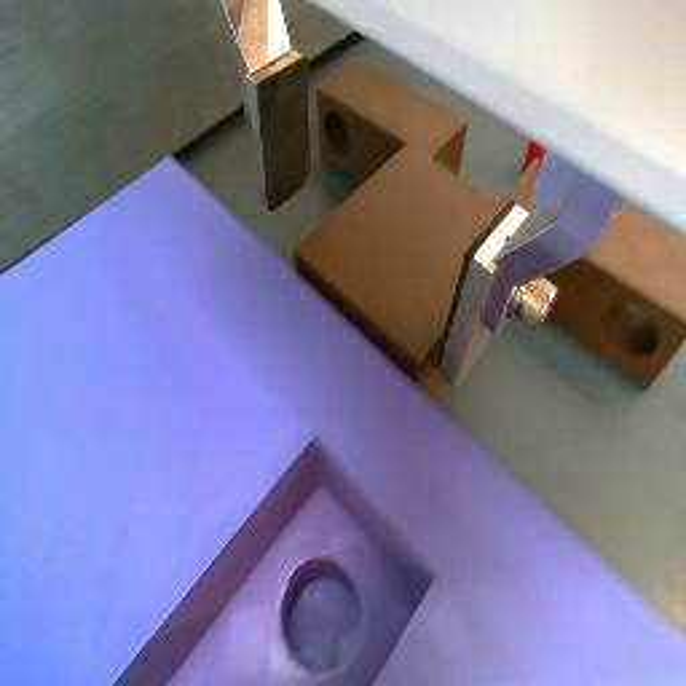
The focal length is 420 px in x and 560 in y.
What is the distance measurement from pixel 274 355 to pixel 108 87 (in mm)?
179

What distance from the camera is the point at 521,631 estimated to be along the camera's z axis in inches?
2.97

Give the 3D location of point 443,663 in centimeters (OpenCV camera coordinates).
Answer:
(1.9, 4.2, 7.4)

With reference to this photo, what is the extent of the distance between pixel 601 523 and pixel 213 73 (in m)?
0.250

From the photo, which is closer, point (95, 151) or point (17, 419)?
point (17, 419)

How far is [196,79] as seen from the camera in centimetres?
23.7

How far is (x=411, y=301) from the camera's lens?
0.145 meters

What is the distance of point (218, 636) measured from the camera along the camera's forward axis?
0.095 metres

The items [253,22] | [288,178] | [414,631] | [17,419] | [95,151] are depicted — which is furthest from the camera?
[95,151]

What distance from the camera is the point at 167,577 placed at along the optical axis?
0.083 meters

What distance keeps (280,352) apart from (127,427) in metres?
0.038

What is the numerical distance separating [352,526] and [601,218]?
79mm

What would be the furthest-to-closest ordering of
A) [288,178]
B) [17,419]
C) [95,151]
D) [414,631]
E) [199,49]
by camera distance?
[199,49]
[95,151]
[288,178]
[17,419]
[414,631]

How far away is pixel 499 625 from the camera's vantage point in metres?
0.076

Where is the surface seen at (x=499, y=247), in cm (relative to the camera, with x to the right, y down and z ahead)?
(4.4, -2.0, 11.3)

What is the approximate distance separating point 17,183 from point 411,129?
7.28 inches

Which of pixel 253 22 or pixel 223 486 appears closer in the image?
pixel 223 486

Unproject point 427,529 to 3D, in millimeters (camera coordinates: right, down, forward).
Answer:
(19, 28, 85)

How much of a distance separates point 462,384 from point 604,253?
0.062 m

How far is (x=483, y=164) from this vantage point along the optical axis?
22.7 cm

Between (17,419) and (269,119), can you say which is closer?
(17,419)

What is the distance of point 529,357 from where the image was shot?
0.552 feet

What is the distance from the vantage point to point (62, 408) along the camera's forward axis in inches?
4.01
